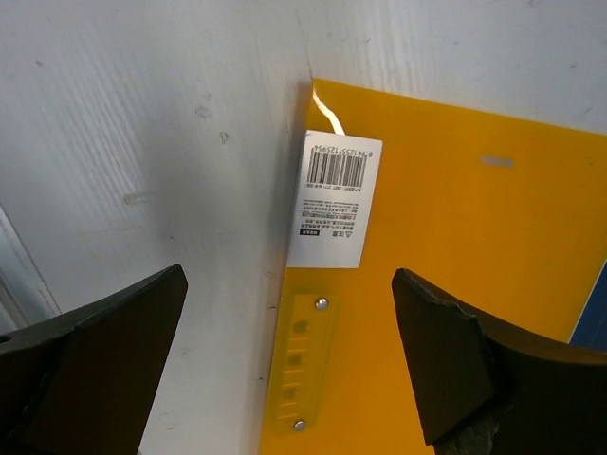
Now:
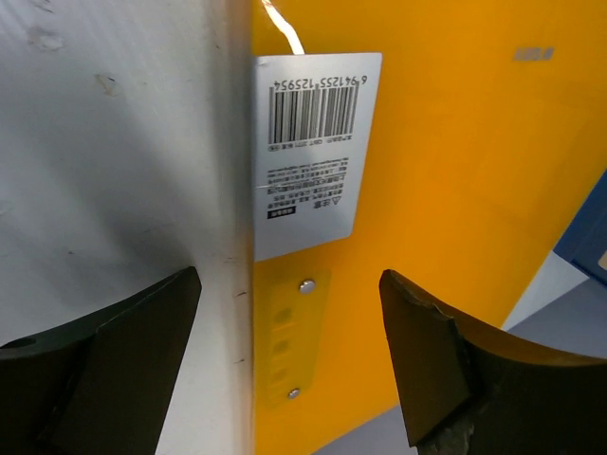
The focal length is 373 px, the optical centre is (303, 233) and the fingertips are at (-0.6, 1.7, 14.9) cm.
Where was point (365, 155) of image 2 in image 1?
[370, 207]
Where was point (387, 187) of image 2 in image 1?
[388, 237]
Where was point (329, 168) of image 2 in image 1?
[345, 208]
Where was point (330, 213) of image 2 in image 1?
[343, 243]
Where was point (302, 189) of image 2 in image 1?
[325, 218]
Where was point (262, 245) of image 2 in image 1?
[292, 255]
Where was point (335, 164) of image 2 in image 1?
[349, 206]
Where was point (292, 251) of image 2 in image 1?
[313, 266]
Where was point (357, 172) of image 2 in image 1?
[364, 216]
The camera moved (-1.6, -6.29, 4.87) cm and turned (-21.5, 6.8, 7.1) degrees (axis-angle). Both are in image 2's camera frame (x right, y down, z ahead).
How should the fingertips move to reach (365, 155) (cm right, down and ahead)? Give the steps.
Match in image 1: (370, 207)
Lens distortion: small
Corrected for the turn = (370, 207) rotated by (21.5, -6.8, -7.1) degrees = (316, 51)
Disparity in y = 51 - 155 = -104 px
Pixels from centre = 51 - 233 = -182 px
Depth = (focal length · move down - pixels from centre · move ahead) / disparity = (373 · (-6.29) - (-182) · 4.87) / (-104) = (-2346.17 - (-886.34)) / (-104) = -1459.83 / (-104) = 14.0 cm
Right of the camera = (x - centre x) · depth / focal length = (365 - 303) · 14.0 / 373 = 2.3 cm
Down from the camera = (y - centre y) · depth / focal length = (155 - 233) · 14.0 / 373 = -2.9 cm
Offset = (right, down, depth) - fingertips = (2.3, -2.9, 14.0) - (-0.6, 1.7, 14.9) = (2.9, -4.6, -0.9) cm
Would the fingertips close on that exact spot? no
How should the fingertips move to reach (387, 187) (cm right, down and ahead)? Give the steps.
Match in image 1: (388, 237)
Lens distortion: small
Corrected for the turn = (388, 237) rotated by (21.5, -6.8, -7.1) degrees = (337, 84)
Disparity in y = 84 - 187 = -103 px
Pixels from centre = 84 - 233 = -149 px
Depth = (focal length · move down - pixels from centre · move ahead) / disparity = (373 · (-6.29) - (-149) · 4.87) / (-103) = (-2346.17 - (-725.63)) / (-103) = -1620.54 / (-103) = 15.7 cm
Right of the camera = (x - centre x) · depth / focal length = (387 - 303) · 15.7 / 373 = 3.5 cm
Down from the camera = (y - centre y) · depth / focal length = (187 - 233) · 15.7 / 373 = -1.9 cm
Offset = (right, down, depth) - fingertips = (3.5, -1.9, 15.7) - (-0.6, 1.7, 14.9) = (4.1, -3.6, 0.8) cm
Would the fingertips close on that exact spot? no
